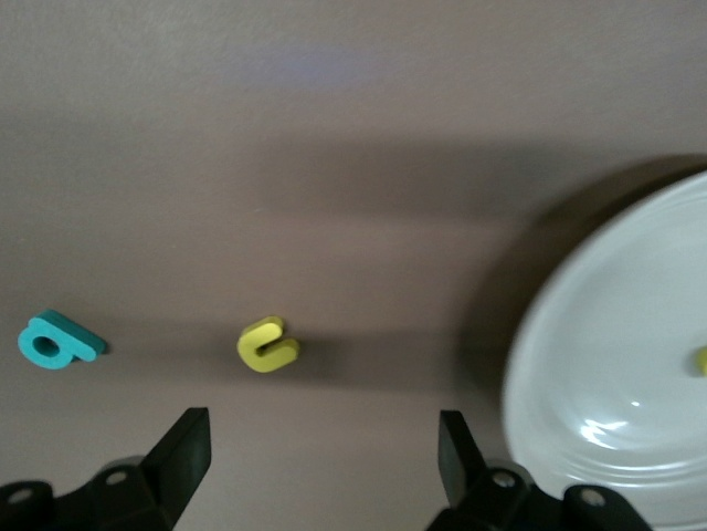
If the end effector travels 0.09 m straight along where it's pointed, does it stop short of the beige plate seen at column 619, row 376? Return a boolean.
false

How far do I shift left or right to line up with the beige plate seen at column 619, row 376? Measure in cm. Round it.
14 cm to the right

